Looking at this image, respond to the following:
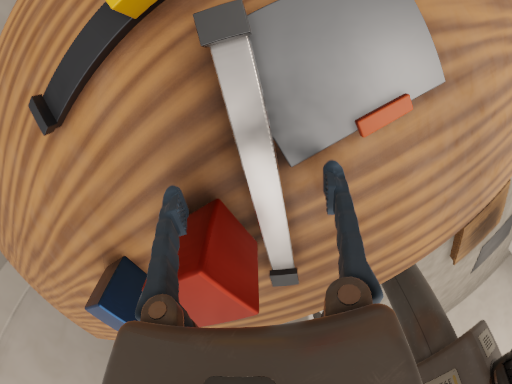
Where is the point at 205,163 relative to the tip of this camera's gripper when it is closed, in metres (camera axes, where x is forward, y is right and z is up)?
(0.017, -0.047, 0.024)

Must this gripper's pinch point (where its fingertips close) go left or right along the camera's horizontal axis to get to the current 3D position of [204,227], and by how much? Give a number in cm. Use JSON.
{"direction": "left", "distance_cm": 4.2}

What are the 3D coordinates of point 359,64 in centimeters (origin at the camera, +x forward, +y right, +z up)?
(13.7, 9.2, 11.3)

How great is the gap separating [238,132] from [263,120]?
2.2 cm

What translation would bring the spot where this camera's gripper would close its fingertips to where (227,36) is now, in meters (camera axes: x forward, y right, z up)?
(-0.070, -0.016, 0.101)

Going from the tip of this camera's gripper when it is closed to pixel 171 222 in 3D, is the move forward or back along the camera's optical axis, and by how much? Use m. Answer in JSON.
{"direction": "back", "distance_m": 0.042}

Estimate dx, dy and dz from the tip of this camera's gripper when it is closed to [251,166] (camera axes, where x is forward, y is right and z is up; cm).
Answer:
(-0.7, -0.1, 1.8)

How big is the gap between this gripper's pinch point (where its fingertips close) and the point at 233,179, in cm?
3.4

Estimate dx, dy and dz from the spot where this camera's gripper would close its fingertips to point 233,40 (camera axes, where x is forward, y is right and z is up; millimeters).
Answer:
(-61, -13, 105)

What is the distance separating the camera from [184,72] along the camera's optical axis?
150 millimetres

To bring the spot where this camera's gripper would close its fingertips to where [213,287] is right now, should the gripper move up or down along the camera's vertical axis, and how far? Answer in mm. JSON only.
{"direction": "down", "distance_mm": 74}

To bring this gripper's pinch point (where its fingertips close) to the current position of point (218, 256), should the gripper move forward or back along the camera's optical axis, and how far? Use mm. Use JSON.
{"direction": "back", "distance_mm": 22}

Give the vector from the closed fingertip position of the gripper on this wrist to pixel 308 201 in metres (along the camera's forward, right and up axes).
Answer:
(0.041, 0.061, -0.014)

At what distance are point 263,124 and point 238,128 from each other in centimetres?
2.0

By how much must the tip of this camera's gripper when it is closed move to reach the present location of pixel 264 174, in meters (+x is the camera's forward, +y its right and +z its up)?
(-0.004, 0.011, 0.011)

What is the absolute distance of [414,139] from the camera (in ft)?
0.586

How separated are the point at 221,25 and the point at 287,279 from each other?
0.886ft

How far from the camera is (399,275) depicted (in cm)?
49.9

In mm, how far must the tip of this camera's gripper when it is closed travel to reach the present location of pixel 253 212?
54

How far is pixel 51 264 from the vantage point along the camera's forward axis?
0.312 m
